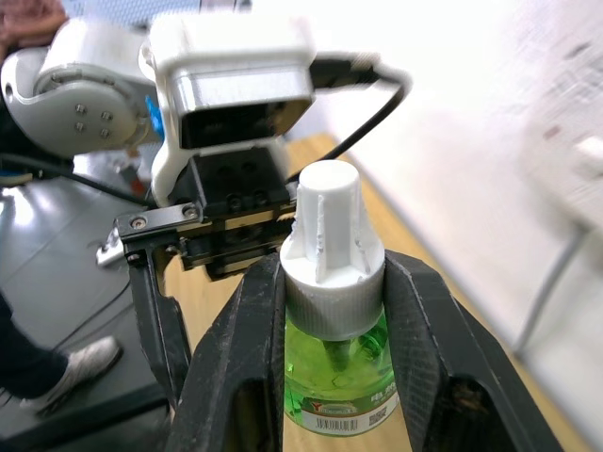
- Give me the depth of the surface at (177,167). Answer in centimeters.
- 14.2 centimeters
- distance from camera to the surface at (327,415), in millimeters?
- 102 millimeters
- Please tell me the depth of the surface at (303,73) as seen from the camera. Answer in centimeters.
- 10.3 centimeters
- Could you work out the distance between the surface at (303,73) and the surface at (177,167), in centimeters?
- 6.6 centimeters
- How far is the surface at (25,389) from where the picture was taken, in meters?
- 0.875 meters
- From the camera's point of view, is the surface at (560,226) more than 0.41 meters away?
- no
